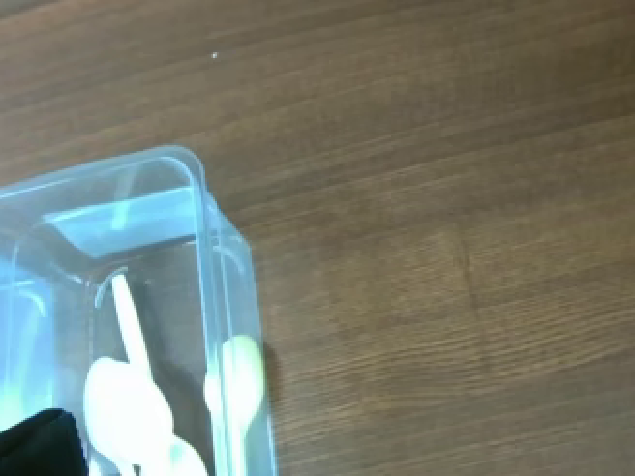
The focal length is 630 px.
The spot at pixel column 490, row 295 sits 36.1 centimeters from the camera.
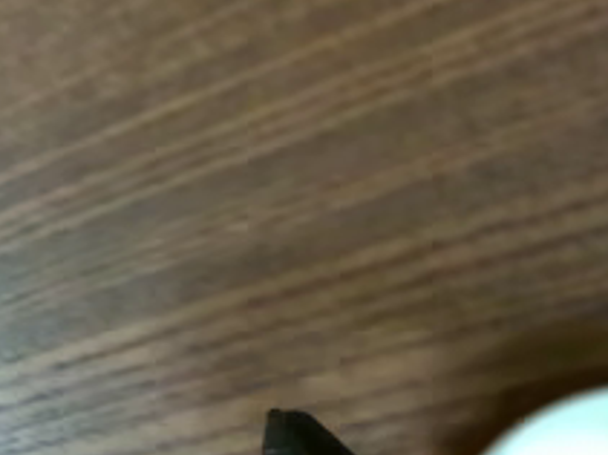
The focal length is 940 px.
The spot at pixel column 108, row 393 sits 13.2 centimeters from the camera.
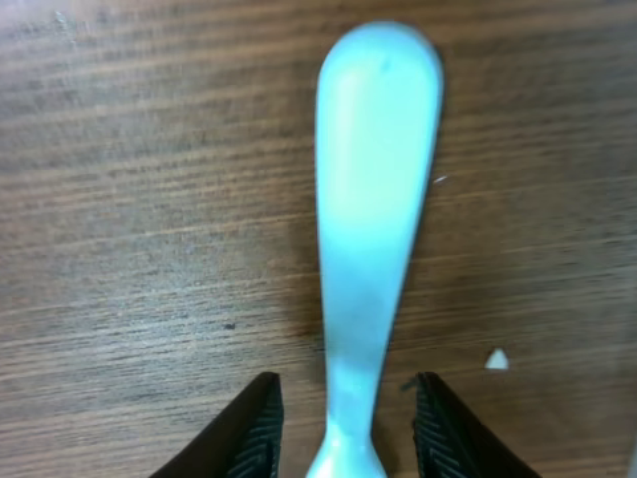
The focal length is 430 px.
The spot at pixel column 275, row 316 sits 11.2 centimeters from the camera.
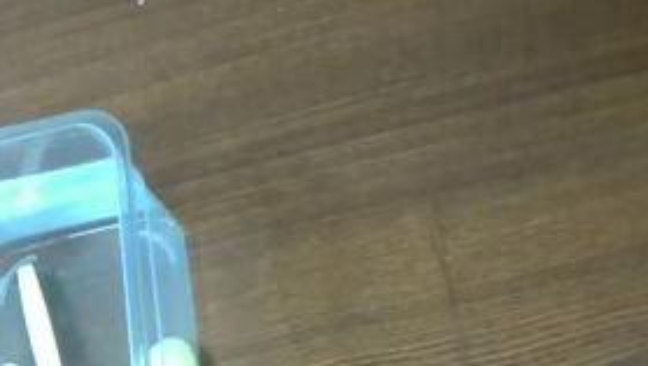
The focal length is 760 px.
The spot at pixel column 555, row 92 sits 39.9 centimeters from the camera.
